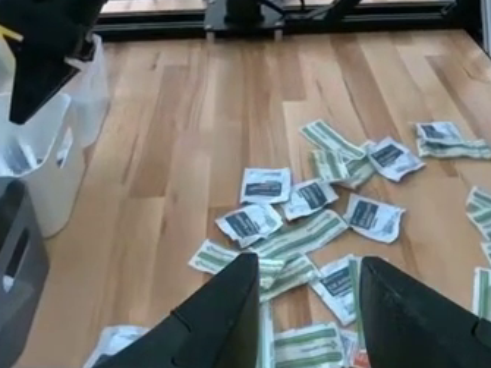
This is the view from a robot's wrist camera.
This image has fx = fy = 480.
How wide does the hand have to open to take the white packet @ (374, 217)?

0.051 m.

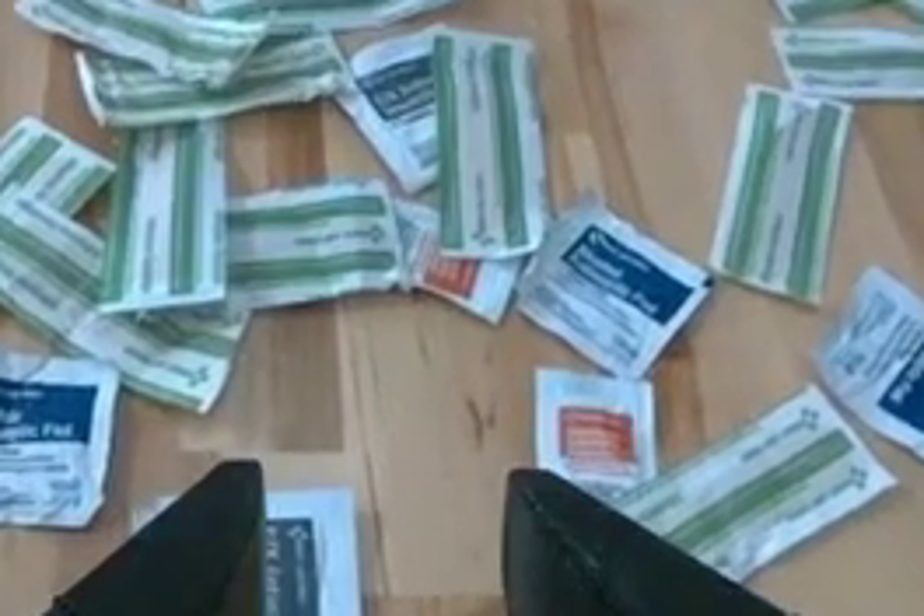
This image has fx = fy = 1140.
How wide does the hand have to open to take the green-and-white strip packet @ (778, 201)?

0.035 m.

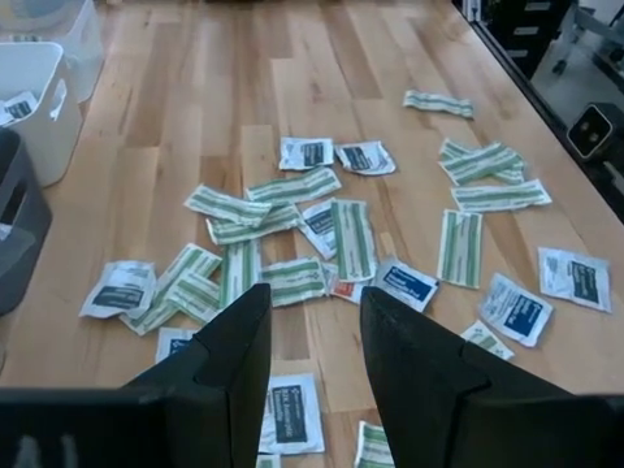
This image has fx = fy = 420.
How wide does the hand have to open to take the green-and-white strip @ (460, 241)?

0.036 m.

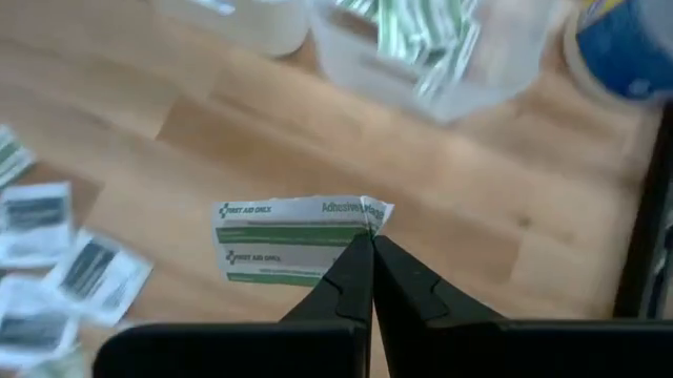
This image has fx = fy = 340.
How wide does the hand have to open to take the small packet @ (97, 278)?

0.055 m.

